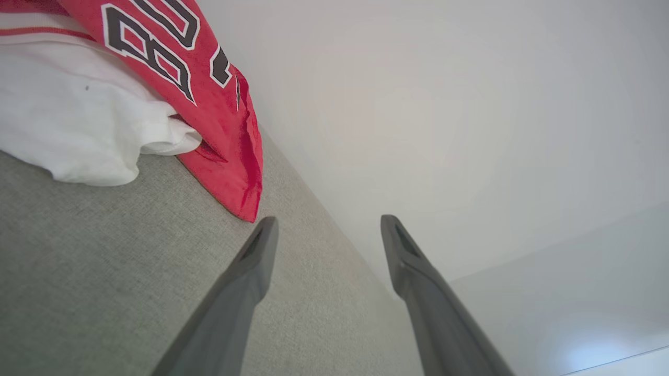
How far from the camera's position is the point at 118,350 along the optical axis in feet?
0.426

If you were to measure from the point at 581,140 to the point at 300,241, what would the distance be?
70.2 cm

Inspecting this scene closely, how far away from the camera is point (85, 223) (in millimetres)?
141

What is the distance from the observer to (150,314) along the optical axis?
0.491ft

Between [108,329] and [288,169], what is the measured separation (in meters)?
0.310

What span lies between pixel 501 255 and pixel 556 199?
21.6cm

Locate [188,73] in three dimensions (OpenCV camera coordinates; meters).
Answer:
(-0.114, -0.099, 0.197)

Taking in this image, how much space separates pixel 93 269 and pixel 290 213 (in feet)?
0.698

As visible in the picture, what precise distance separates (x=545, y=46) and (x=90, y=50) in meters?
0.697

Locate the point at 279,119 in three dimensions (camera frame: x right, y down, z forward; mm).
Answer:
(-123, -180, 574)

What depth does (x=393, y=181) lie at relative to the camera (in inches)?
25.52

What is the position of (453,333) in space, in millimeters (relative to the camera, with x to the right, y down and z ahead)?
(29, 32, 61)

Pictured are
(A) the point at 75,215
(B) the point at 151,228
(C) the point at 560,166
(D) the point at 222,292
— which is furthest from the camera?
(C) the point at 560,166

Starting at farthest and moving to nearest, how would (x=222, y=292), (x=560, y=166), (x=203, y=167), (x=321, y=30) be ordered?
(x=560, y=166)
(x=321, y=30)
(x=203, y=167)
(x=222, y=292)

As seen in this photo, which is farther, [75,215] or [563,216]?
[563,216]

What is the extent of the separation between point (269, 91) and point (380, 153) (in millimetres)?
283

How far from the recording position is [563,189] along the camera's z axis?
64.4cm

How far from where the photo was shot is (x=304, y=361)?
23.5 cm

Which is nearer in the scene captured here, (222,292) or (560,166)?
(222,292)

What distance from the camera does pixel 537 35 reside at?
0.477 metres

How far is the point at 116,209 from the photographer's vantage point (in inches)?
6.22

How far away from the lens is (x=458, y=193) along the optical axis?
66.1 centimetres

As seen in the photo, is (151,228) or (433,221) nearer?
(151,228)
